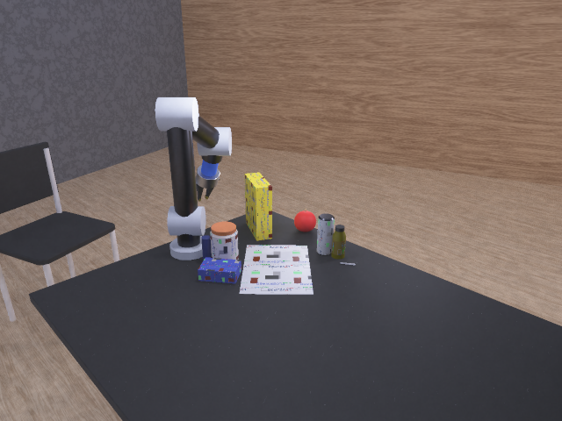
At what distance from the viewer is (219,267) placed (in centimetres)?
122.3

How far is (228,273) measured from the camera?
1202 mm

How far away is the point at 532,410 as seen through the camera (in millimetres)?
808

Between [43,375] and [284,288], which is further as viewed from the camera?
[43,375]

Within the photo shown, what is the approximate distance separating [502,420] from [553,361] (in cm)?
24.8

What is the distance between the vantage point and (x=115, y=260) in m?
2.191

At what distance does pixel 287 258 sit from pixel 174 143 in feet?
1.669

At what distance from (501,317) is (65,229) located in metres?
1.946

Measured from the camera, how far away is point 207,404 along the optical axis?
0.816 metres

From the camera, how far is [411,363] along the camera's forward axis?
3.029 feet

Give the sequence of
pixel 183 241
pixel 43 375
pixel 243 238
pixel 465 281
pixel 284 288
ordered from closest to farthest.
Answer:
pixel 284 288 → pixel 183 241 → pixel 243 238 → pixel 43 375 → pixel 465 281

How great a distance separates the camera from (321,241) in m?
1.354

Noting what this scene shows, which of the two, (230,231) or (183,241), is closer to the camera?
(230,231)

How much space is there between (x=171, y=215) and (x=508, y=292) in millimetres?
2054

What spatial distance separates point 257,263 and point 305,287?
0.197m

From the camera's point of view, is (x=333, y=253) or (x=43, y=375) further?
(x=43, y=375)

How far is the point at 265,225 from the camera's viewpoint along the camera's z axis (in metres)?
1.458

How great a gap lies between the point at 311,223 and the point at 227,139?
0.423 m

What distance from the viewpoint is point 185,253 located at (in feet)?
4.342

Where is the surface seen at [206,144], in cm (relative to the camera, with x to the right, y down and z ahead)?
(-24.2, -21.6, 134.6)

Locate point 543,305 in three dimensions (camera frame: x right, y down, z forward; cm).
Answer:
(145.7, 52.8, 228.8)

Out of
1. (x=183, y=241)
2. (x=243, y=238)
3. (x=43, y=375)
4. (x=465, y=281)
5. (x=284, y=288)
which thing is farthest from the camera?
(x=465, y=281)

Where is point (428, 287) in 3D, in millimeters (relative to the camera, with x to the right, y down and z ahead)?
(432, 225, 1207)
